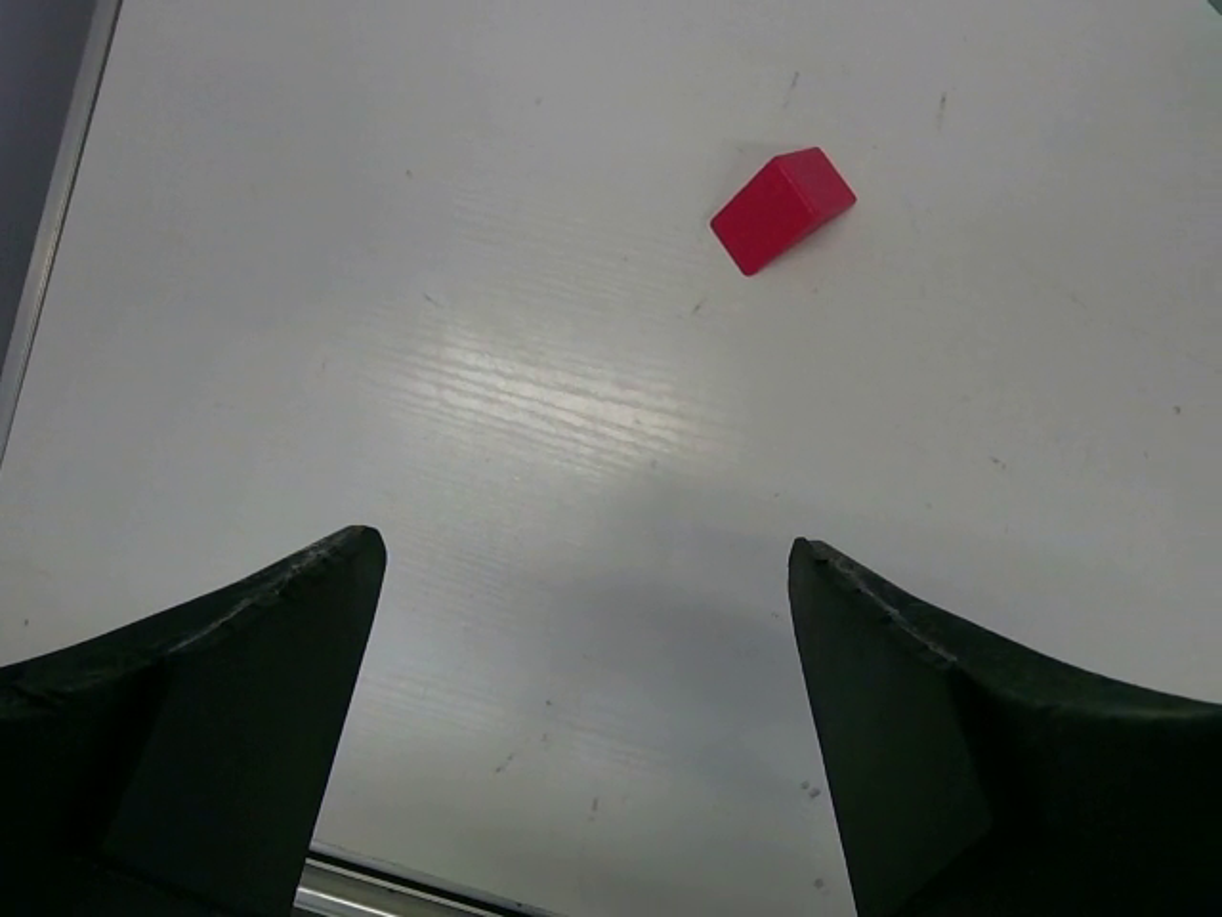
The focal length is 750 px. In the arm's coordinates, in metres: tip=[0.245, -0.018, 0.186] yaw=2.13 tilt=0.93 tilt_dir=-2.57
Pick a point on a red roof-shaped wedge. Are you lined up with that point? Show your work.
Red roof-shaped wedge: pixel (799, 191)
Where the gripper would land if lowered vertically: (606, 524)
Offset right in the picture ≈ 0.074 m
Offset up in the picture ≈ 0.130 m
Picture right, in the arm's axes = (cos(yaw), sin(yaw)) = (cos(2.13), sin(2.13)) = (-0.531, 0.848)
Picture up, in the arm's axes = (-sin(yaw), cos(yaw)) = (-0.848, -0.531)
Move = offset right × picture right + offset up × picture up = 0.074 × (-0.531, 0.848) + 0.130 × (-0.848, -0.531) = (-0.150, -0.006) m
Target = tip + move = (0.245, -0.018) + (-0.150, -0.006) = (0.095, -0.024) m
Distance to move = √((-0.150)² + (-0.006)²) = 0.150 m
Lined up (within 0.02 m)? 0.150 ≥ 0.02, so no
